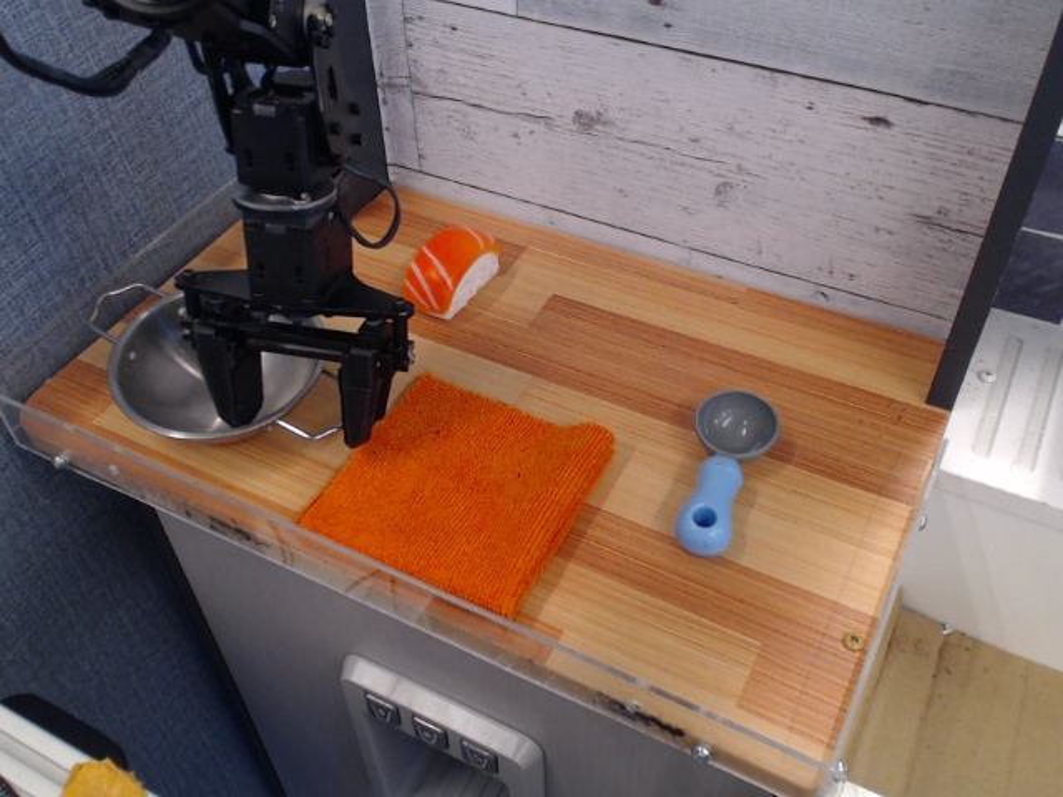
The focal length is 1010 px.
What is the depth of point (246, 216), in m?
0.392
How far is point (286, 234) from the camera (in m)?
0.392
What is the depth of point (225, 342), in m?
0.422
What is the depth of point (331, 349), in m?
0.424
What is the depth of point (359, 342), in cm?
41.4
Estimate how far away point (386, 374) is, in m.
0.442
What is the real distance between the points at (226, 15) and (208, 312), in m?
0.148
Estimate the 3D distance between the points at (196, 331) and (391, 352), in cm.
8.2
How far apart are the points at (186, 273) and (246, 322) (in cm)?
3.2
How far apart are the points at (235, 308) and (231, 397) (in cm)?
3.9
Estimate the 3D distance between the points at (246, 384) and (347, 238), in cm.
8.0
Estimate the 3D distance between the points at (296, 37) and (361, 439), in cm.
16.8
